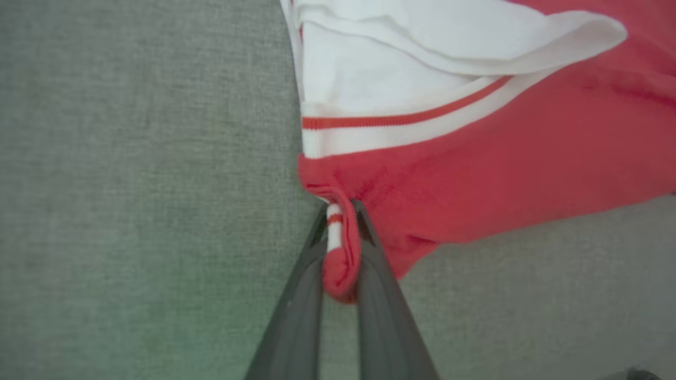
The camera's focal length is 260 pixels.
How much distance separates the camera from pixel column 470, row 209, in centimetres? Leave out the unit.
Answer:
11.5
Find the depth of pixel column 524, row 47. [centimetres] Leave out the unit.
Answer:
11.9
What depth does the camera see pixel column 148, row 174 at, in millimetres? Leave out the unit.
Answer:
89
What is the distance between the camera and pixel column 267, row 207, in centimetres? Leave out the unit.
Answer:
9.8
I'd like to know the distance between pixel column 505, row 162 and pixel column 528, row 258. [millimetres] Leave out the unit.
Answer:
51
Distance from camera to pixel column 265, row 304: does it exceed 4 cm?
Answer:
yes
